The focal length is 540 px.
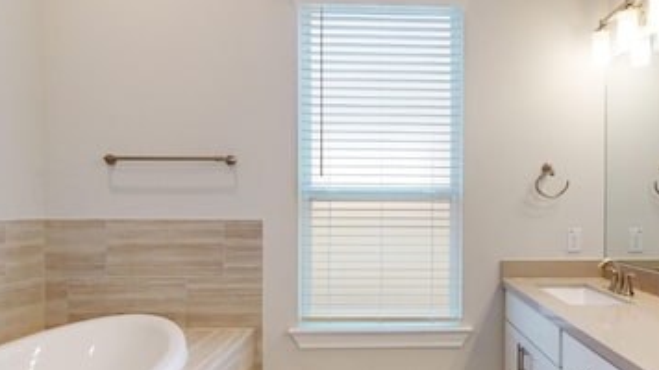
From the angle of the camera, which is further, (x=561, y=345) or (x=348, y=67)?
(x=348, y=67)

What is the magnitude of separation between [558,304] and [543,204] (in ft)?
2.47

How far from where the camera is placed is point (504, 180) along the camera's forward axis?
2.61m

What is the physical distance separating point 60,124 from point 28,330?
3.22ft

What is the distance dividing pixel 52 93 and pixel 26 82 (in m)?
0.13

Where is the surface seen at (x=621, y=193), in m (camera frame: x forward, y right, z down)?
(2.42, 1.40, 0.04)

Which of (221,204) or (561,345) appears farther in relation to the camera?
(221,204)

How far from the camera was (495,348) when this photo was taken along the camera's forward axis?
2574mm

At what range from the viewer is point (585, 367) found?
1546 mm

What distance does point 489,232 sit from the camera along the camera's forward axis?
2601 mm

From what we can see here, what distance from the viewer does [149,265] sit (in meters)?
2.76

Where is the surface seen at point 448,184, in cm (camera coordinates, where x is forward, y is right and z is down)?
(264, 60, 0)

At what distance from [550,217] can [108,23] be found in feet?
7.76

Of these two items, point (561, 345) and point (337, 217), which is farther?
point (337, 217)

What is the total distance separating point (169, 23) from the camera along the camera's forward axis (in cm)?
278

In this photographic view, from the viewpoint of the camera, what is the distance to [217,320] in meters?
2.70

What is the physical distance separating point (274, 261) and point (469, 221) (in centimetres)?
98

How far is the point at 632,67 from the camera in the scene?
235cm

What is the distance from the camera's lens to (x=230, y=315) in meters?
2.70

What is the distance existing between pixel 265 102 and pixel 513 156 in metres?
1.26

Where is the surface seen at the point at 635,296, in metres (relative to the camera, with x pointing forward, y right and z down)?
(2.10, 1.30, 0.48)
